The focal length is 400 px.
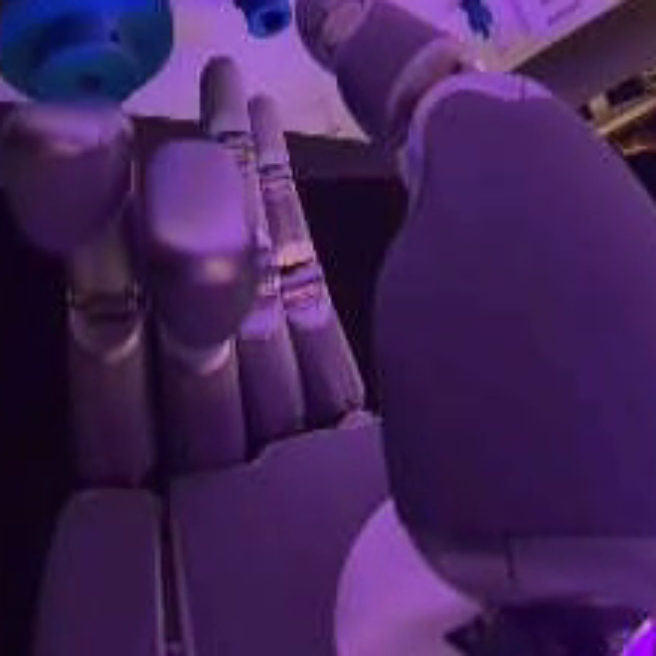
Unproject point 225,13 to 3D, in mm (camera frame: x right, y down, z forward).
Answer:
(-42, -92, 129)

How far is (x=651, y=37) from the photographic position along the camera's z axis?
317 millimetres

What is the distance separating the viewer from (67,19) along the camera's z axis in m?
0.090

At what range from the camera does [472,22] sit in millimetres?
169

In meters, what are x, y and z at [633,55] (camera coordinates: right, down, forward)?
(0.392, -0.257, 0.362)

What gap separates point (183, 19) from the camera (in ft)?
0.411

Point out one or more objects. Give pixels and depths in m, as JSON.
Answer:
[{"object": "blue gear", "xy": [82, 16], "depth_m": 0.092}]

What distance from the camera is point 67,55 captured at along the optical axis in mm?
94

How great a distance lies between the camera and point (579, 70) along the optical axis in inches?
13.95

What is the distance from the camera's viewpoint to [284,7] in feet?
0.349

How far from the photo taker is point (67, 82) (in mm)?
105
